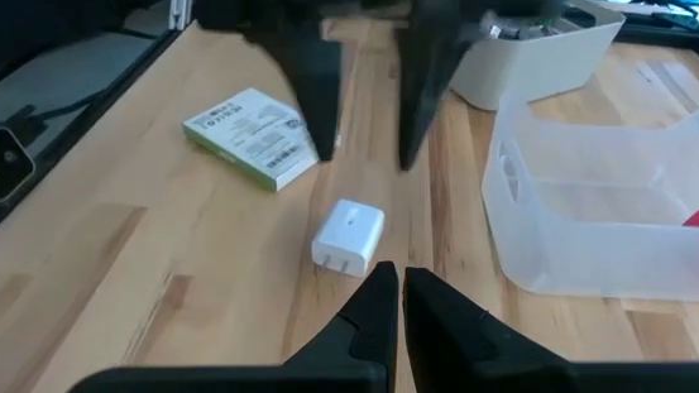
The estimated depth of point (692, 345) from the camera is 254 mm.
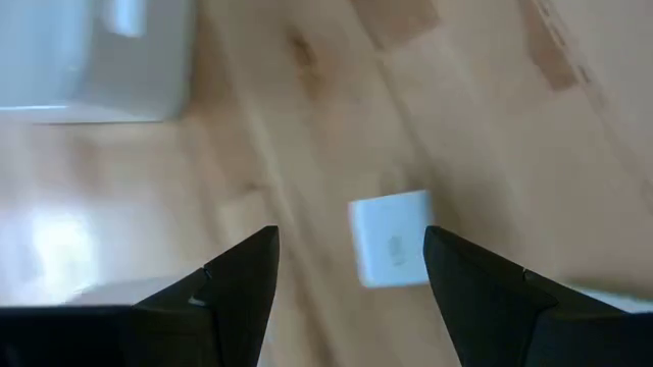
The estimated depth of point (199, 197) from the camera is 229 mm.
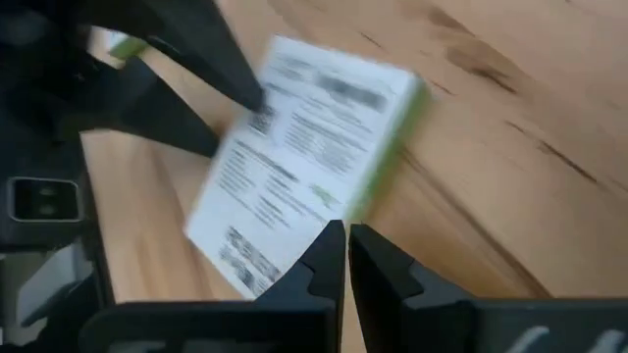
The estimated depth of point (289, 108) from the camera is 156 mm.
